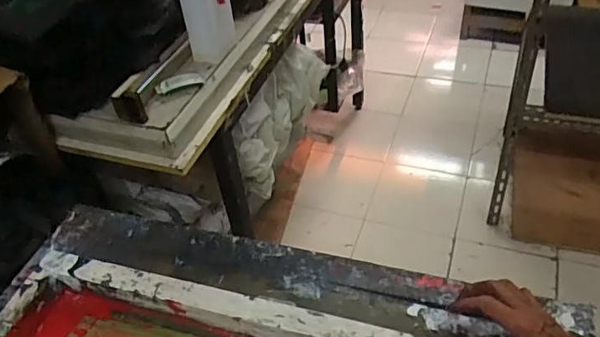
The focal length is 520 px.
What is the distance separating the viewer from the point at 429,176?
6.227 feet

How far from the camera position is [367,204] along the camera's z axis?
1.772m

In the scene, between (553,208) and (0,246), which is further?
(553,208)

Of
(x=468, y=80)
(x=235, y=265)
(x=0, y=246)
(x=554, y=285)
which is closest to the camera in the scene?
(x=235, y=265)

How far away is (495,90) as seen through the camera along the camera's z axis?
217.4 cm

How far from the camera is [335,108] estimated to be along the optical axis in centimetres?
185.3

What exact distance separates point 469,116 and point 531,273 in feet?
2.335

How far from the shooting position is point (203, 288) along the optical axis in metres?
0.607

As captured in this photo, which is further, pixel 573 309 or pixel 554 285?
pixel 554 285

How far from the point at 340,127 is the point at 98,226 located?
1396mm

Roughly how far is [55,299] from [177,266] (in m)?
0.151

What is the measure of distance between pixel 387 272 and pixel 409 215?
1.137 metres

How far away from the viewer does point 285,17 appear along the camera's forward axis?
1263 mm

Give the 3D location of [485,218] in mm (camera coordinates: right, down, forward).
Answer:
(621, 168, 1757)

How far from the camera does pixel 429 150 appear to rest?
197.4 centimetres

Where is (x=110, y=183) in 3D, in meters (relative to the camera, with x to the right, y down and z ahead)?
(-0.482, 0.037, 1.315)

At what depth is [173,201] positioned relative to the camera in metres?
1.389

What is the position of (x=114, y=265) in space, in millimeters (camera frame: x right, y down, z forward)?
(-229, 120, 637)

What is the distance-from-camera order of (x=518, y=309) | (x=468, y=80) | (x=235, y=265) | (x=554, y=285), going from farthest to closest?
1. (x=468, y=80)
2. (x=554, y=285)
3. (x=235, y=265)
4. (x=518, y=309)

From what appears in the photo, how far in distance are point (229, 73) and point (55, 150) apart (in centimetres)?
36.9

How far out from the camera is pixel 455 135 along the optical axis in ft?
6.588

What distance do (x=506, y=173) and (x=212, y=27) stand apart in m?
0.973

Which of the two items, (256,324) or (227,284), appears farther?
(227,284)
